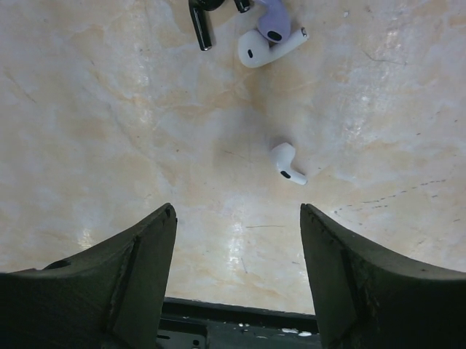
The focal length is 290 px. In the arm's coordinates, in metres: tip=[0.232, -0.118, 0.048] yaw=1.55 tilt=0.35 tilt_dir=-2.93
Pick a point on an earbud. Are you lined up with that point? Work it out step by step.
Earbud: pixel (282, 154)
Spot straight below the gripper: (244, 174)
Error right in the picture: about 0.024 m
Error up in the picture: about 0.015 m
Picture right, in the arm's axes = (cos(yaw), sin(yaw)) = (cos(1.55), sin(1.55)) = (0.021, 1.000)
Picture up, in the arm's axes = (-sin(yaw), cos(yaw)) = (-1.000, 0.021)
Move = error right * picture right + error up * picture up = 0.024 * (0.021, 1.000) + 0.015 * (-1.000, 0.021) = (-0.014, 0.024) m
New position = tip + move = (0.232, -0.118) + (-0.014, 0.024) = (0.218, -0.094) m
Distance to move = sqrt((-0.014)^2 + 0.024^2) = 0.028 m
Lined up (within 0.02 m)? 0.028 >= 0.02, so no
